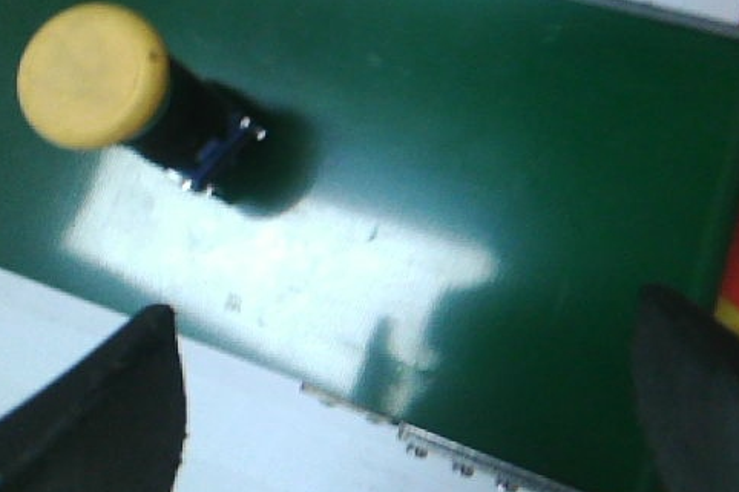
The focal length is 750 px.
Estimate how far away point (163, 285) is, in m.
0.244
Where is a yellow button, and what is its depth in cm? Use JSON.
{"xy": [94, 65], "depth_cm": 17.8}
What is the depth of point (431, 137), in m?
0.244
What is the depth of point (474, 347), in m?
0.228
